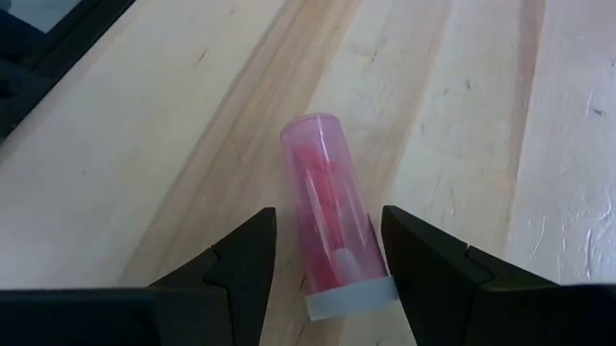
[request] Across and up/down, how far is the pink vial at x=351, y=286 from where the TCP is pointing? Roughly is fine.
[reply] right by 0 cm / down by 1 cm
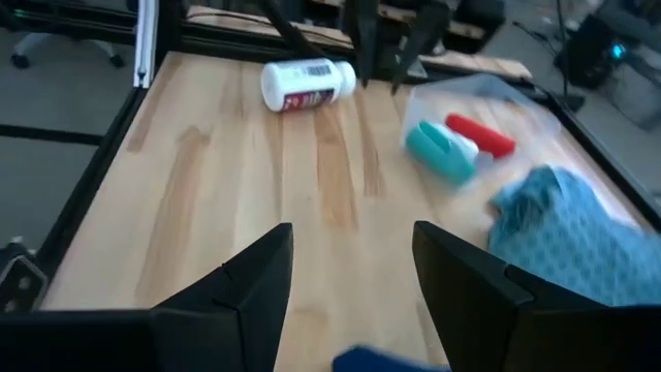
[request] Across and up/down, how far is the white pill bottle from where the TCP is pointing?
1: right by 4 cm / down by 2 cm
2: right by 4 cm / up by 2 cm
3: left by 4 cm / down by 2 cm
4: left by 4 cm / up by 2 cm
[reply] 4
